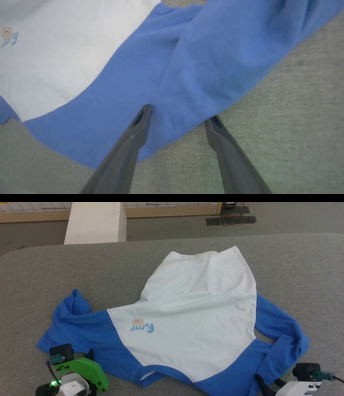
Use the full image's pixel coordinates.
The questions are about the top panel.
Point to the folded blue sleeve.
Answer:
[214,62]

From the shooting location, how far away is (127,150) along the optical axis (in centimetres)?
6.7

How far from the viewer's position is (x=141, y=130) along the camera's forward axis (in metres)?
0.080

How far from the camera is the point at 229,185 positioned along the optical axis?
59 mm
